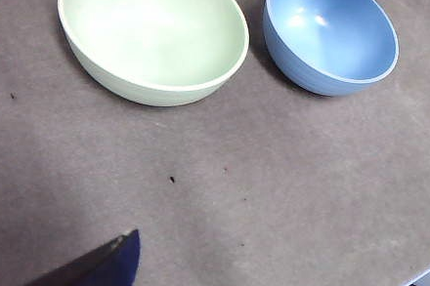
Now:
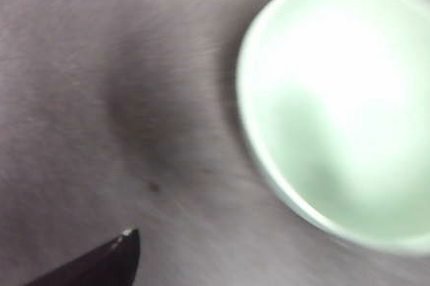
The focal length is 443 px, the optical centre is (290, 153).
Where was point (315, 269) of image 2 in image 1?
[143, 141]
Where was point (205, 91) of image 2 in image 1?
[46, 37]
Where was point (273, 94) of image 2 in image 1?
[95, 31]
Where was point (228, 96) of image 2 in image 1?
[64, 40]
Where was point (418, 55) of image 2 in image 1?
[196, 0]
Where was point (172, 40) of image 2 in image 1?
[16, 7]
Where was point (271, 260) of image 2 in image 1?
[108, 137]
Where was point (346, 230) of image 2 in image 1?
[142, 85]
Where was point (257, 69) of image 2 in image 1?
[74, 6]
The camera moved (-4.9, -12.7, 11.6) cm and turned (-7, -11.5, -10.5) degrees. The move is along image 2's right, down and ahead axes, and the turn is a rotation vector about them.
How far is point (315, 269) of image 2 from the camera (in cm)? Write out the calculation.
Same point in image 1: (143, 141)
Lens distortion: small
Without the rotation = (143, 141) rotated by (7, 11.5, 10.5) degrees = (244, 70)
Shift in y = 70 - 269 = -199 px
Pixels from centre = 70 - 153 = -83 px
Depth = (focal length * move down - pixels from centre * move ahead) / shift = (443 * (-12.7) - (-83) * 11.6) / (-199) = (-5626.1 - (-962.8)) / (-199) = -4663.3 / (-199) = 23.4 cm
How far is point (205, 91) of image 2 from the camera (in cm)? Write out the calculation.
Same point in image 1: (46, 37)
Lens distortion: small
Without the rotation = (46, 37) rotated by (7, 11.5, 10.5) degrees = (172, -45)
Shift in y = -45 - 91 = -136 px
Pixels from centre = -45 - 153 = -198 px
Depth = (focal length * move down - pixels from centre * move ahead) / shift = (443 * (-12.7) - (-198) * 11.6) / (-136) = (-5626.1 - (-2296.8)) / (-136) = -3329.3 / (-136) = 24.5 cm
